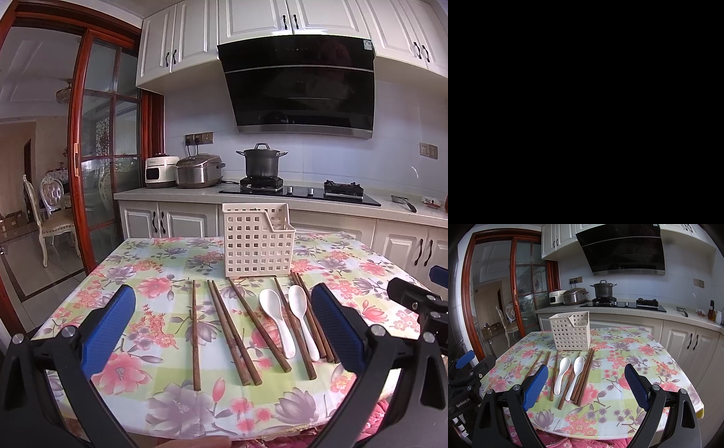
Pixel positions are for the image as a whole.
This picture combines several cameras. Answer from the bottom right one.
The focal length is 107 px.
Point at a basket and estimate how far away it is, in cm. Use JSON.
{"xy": [571, 332], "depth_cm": 40.4}
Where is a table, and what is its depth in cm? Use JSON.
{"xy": [637, 361], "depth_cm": 33.3}
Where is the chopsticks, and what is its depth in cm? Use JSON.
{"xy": [584, 376], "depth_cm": 29.9}
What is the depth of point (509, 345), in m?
2.230
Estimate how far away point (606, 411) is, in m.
0.192
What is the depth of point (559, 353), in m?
0.435
